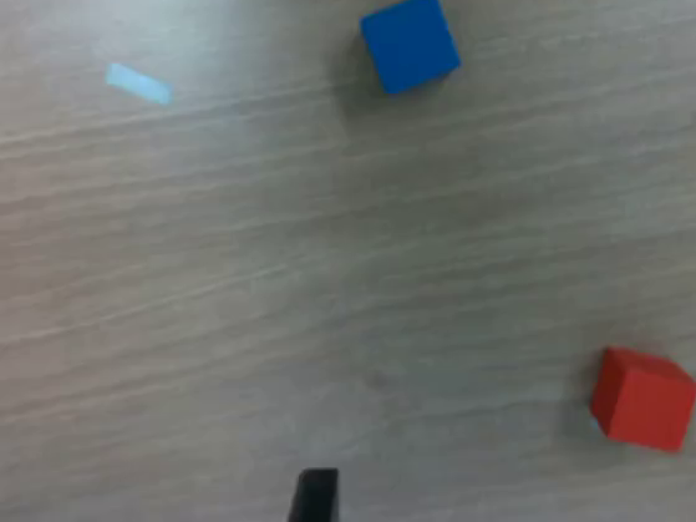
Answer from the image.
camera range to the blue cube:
24.1 centimetres
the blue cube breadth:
2.5 centimetres
